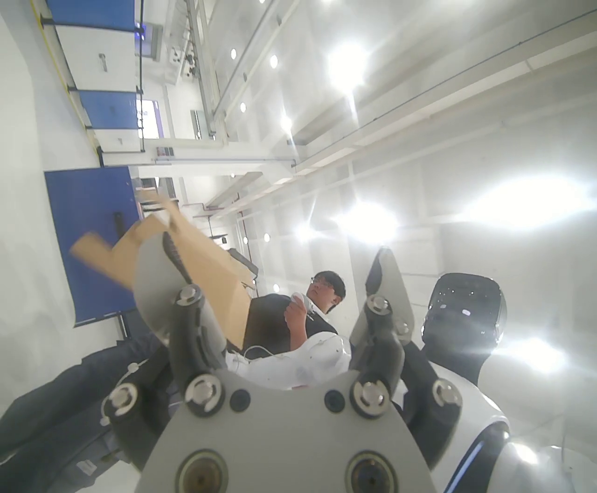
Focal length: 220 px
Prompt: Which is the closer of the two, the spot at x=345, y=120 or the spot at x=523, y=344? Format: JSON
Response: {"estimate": "spot at x=523, y=344"}

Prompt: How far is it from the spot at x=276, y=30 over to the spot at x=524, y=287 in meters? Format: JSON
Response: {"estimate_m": 6.45}

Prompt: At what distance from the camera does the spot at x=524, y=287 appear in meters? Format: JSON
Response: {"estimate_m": 2.81}

